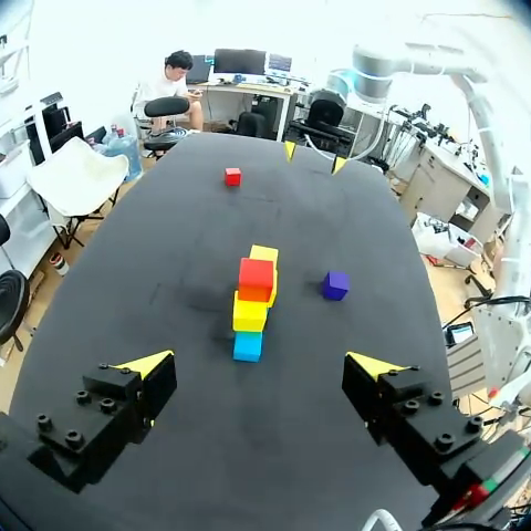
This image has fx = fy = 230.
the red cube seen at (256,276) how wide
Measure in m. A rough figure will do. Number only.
0.03
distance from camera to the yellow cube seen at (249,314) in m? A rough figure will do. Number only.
0.22
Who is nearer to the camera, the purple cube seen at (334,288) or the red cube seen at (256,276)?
red cube
